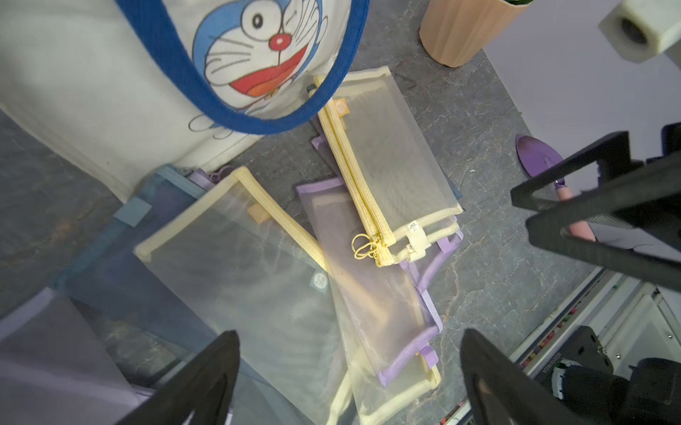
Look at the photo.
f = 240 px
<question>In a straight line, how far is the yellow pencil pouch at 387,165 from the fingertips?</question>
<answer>Around 9.3 inches to the yellow pencil pouch at 387,165.</answer>
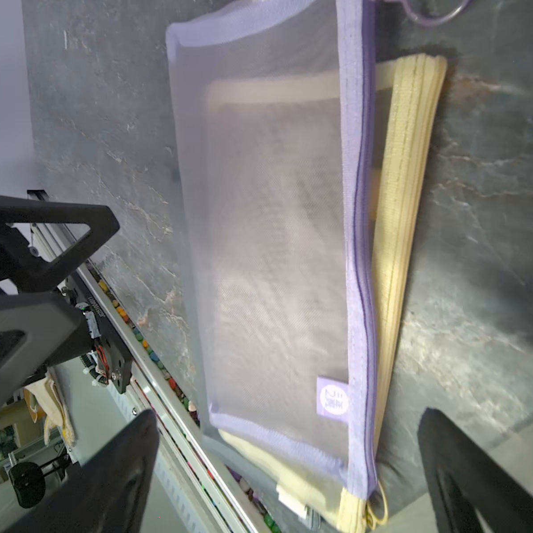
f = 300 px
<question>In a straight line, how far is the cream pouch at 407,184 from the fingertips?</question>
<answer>Around 3.7 inches to the cream pouch at 407,184.</answer>
